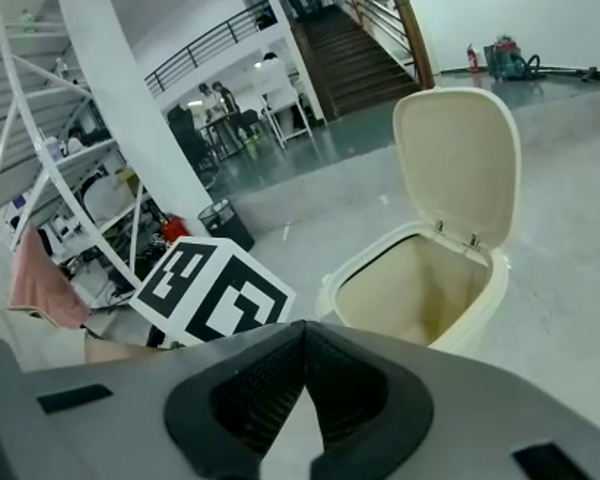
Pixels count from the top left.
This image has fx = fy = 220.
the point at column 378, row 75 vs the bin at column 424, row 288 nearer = bin at column 424, row 288
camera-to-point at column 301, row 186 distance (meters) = 1.3
